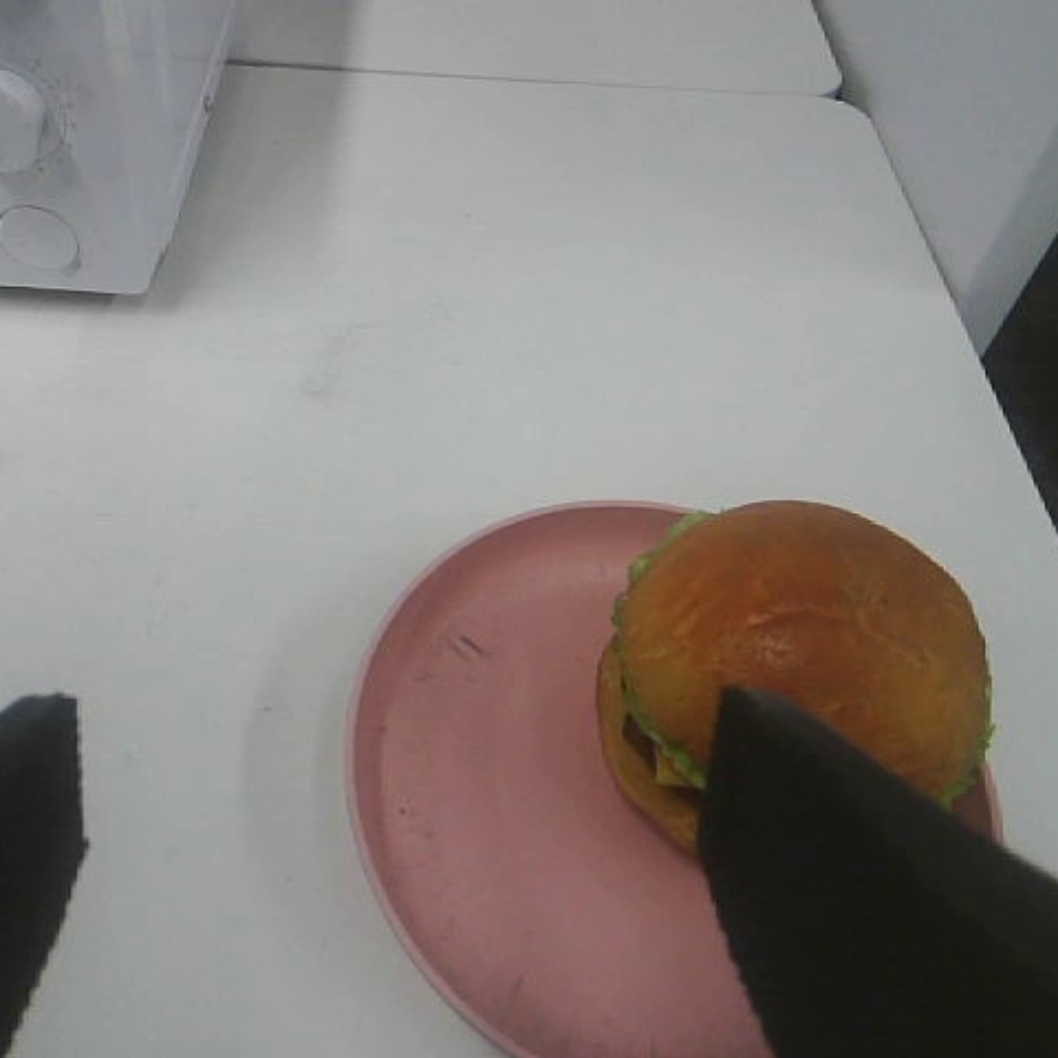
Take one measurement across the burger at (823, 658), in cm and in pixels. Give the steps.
Physical span ≈ 12.0 cm
Edges: (599, 704), (979, 627)
Span in the image = √((979 − 599)² + (704 − 627)²) = 388 px
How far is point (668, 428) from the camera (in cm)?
49.9
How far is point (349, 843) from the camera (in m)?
0.37
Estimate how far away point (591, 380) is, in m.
0.52
